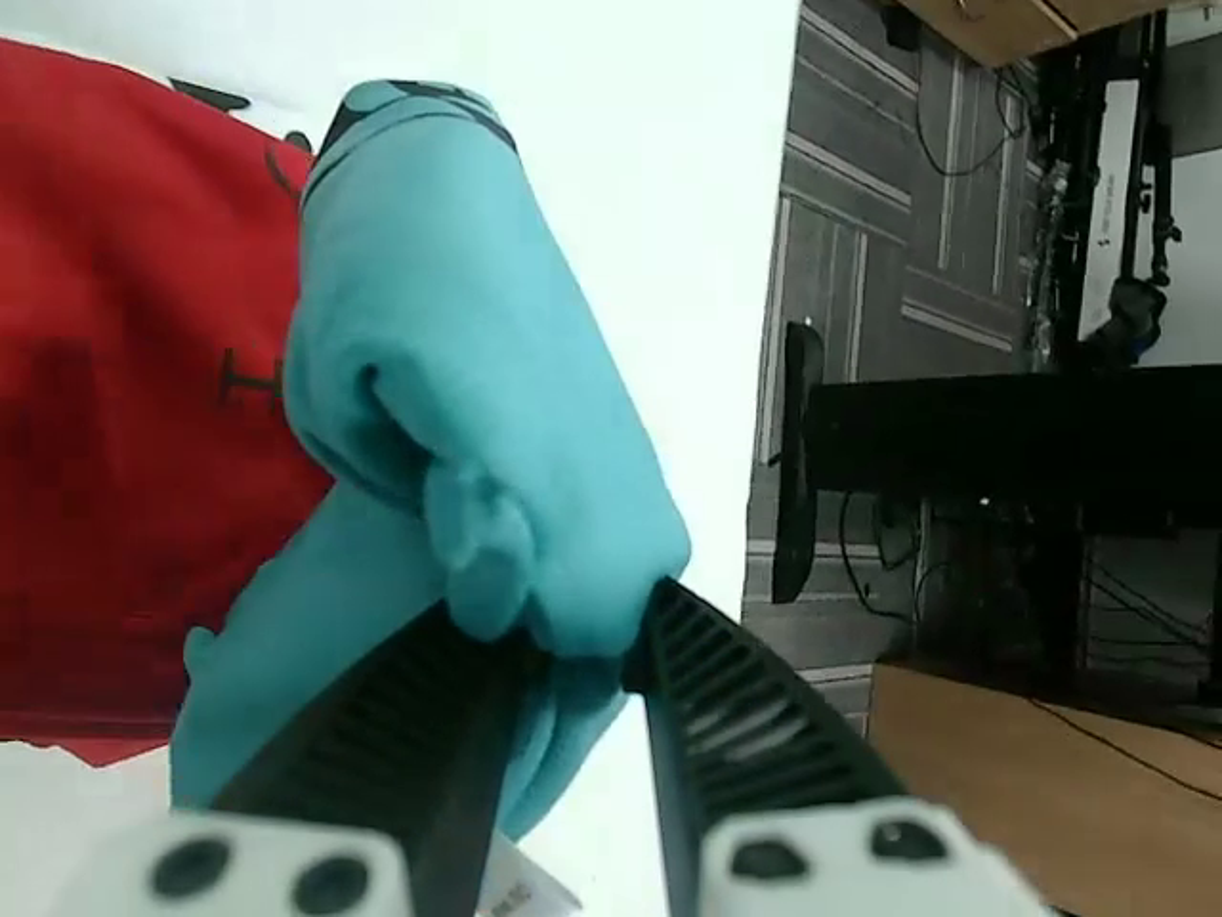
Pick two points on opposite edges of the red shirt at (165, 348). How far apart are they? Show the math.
Actual span ≈ 16.6 cm
Edge pixels: (165, 86), (165, 742)
Apparent span = 742 - 86 = 656 px
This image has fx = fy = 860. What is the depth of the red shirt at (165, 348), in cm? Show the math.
Depth = focal length * actual span / apparent span = 860 * 16.6 / 656 = 21.8 cm
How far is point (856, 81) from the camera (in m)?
1.568
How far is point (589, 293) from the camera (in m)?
0.352
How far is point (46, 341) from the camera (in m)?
0.194
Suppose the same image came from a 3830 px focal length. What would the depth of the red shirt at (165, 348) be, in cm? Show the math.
Depth = focal length * actual span / apparent span = 3830 * 16.6 / 656 = 96.9 cm
